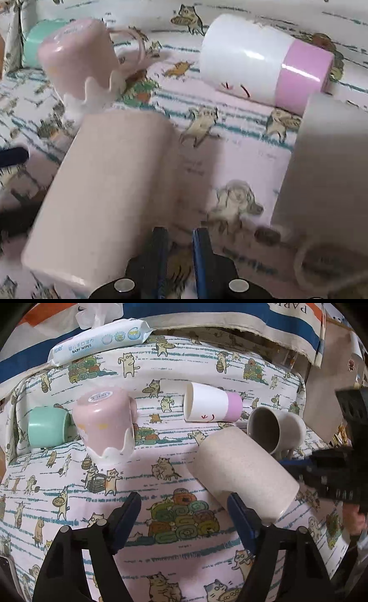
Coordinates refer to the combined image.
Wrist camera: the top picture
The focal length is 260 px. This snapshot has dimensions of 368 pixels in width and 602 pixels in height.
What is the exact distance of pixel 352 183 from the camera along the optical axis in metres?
0.095

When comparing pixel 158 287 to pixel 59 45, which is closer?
pixel 158 287

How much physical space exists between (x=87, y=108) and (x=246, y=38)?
0.183m

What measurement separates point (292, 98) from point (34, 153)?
26.4 centimetres

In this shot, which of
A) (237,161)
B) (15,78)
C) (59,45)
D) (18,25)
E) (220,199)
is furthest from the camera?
(15,78)

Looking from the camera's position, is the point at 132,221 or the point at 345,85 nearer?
the point at 132,221

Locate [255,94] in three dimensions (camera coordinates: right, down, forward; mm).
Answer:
(62, -48, 216)

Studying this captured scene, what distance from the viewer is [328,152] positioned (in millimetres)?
101

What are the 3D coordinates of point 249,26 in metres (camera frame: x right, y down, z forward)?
(0.057, -0.107, 0.201)

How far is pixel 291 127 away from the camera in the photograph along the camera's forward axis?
215 millimetres

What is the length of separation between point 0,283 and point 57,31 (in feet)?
0.868

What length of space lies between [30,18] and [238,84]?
0.438m

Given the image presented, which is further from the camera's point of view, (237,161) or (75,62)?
(75,62)

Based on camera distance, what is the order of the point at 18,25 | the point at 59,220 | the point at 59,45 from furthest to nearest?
the point at 18,25 > the point at 59,45 > the point at 59,220

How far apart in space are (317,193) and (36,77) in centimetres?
47.5

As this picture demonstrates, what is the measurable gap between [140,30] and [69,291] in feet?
1.057

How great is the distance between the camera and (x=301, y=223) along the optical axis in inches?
4.48

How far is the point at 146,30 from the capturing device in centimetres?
33.0

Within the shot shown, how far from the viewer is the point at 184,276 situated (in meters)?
0.146

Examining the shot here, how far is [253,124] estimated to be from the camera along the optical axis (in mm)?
225

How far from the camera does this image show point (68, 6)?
360mm

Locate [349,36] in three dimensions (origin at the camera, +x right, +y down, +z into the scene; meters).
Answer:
(0.161, -0.113, 0.197)

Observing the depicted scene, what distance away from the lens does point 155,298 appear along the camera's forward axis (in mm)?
71
